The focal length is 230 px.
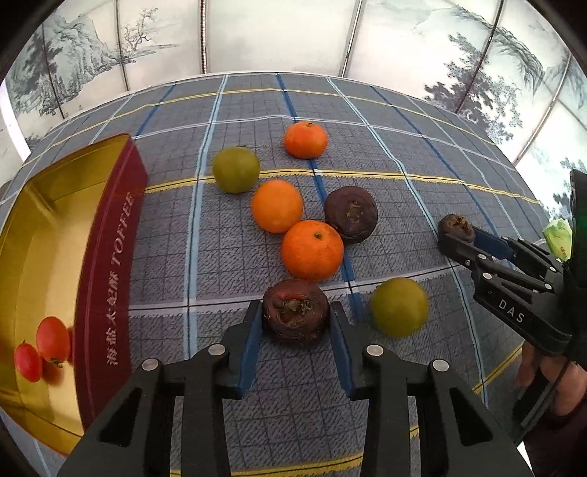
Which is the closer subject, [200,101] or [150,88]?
[200,101]

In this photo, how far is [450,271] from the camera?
0.160 meters

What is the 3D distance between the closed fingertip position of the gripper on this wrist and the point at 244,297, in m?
0.030

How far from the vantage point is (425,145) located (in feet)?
0.882

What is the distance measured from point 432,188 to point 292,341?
22.0cm

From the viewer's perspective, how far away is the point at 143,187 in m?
0.162

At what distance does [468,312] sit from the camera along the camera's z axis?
0.463ft

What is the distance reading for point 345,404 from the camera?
10.4 centimetres

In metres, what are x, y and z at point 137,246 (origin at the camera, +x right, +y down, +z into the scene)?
(-0.117, -0.002, 0.139)

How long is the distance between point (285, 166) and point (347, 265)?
0.351 feet

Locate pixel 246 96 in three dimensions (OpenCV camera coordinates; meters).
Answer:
(-0.071, -0.226, 0.275)

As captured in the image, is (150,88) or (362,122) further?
(150,88)

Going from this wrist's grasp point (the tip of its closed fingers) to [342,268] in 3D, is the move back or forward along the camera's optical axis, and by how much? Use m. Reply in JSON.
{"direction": "forward", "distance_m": 0.019}

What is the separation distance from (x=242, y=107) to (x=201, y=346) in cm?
28.4

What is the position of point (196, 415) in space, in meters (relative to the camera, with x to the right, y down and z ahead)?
(-0.026, 0.045, 0.045)

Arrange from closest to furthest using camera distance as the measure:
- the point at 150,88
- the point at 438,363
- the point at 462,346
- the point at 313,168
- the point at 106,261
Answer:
the point at 438,363 → the point at 106,261 → the point at 462,346 → the point at 313,168 → the point at 150,88

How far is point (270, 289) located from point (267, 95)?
30.3cm

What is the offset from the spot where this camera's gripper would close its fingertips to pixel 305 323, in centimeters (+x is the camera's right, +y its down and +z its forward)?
(0.6, 0.2, -2.4)

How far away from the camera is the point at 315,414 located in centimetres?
10.0

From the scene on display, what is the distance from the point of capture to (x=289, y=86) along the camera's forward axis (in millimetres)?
315

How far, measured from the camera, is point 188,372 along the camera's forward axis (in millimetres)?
61

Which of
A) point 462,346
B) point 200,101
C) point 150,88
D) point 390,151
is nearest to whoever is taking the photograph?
point 462,346

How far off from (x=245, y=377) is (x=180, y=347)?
6.5cm

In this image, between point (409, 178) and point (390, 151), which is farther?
point (390, 151)

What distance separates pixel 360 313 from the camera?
134mm

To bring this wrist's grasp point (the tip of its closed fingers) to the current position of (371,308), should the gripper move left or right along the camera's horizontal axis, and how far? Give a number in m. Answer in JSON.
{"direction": "right", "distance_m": 0.045}

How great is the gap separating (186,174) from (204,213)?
53 mm
